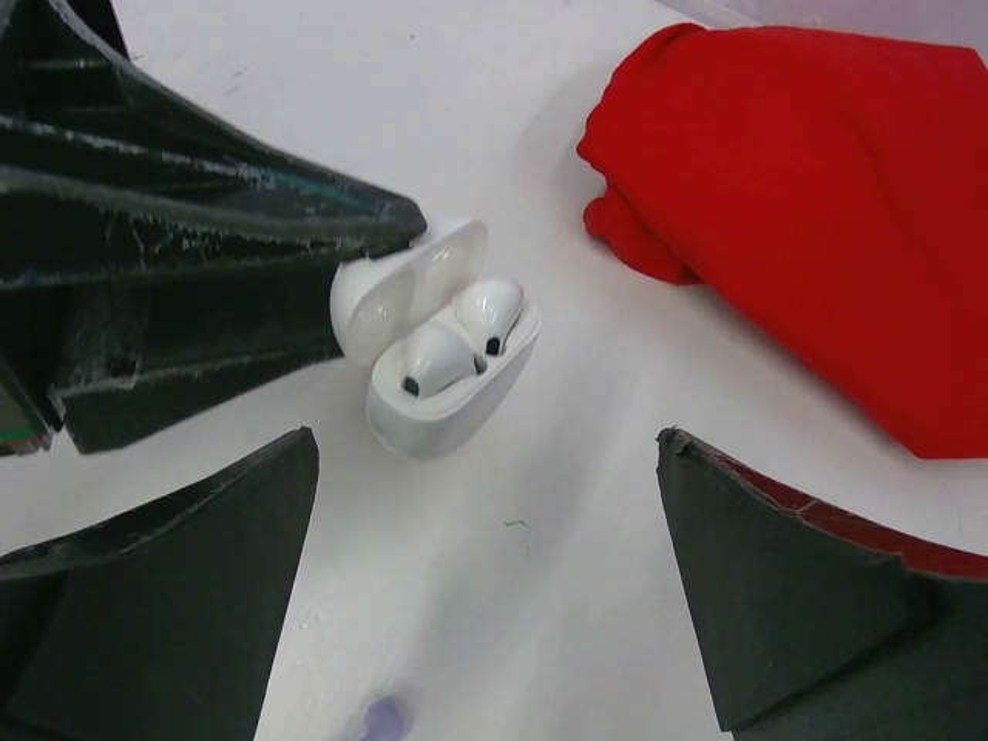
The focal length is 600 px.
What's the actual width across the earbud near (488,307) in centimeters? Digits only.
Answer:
1.3
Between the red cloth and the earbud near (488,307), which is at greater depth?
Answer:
red cloth
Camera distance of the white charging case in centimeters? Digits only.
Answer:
11.9
